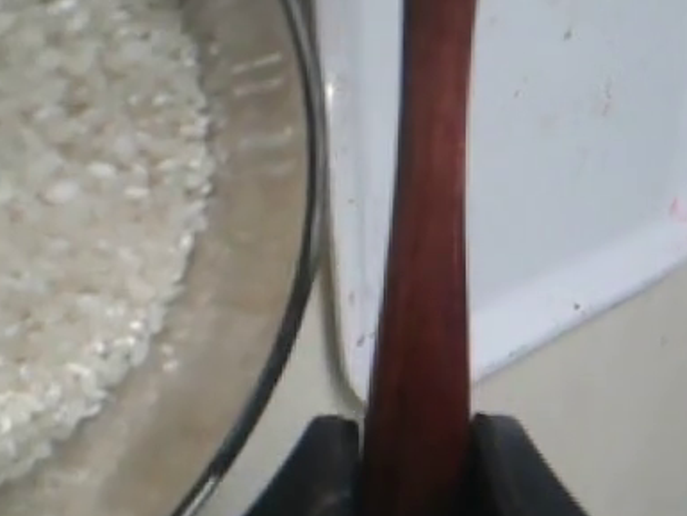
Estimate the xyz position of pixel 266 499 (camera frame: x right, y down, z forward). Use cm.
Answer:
(-0.8, 2.5, 9.4)

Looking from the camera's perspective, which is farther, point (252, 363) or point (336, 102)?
point (336, 102)

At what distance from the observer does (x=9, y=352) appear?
0.452ft

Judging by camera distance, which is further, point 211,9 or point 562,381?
point 562,381

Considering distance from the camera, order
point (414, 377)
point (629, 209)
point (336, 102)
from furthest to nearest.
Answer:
point (629, 209) → point (336, 102) → point (414, 377)

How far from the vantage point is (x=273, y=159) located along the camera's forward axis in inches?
5.44

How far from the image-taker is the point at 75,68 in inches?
5.17

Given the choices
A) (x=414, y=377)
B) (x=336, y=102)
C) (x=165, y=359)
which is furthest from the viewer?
(x=336, y=102)

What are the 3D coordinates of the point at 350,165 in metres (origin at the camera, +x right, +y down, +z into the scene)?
(0.002, -0.023, 0.216)

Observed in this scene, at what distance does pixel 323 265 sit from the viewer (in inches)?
8.81

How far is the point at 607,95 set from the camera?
0.284 metres

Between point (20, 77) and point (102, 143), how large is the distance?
14 millimetres

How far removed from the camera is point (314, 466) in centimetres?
10.0

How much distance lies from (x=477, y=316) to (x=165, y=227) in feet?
0.481

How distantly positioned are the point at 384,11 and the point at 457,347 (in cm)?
13.0

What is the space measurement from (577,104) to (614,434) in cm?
16.0

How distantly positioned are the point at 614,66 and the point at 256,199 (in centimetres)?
18.0

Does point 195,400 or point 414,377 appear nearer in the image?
point 414,377

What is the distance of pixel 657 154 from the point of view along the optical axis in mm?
315

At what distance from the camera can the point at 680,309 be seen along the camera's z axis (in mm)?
372

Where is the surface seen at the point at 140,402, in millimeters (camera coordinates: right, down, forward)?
(-35, 25, 156)

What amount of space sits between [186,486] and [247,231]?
0.138 feet

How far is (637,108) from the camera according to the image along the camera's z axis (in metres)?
0.298
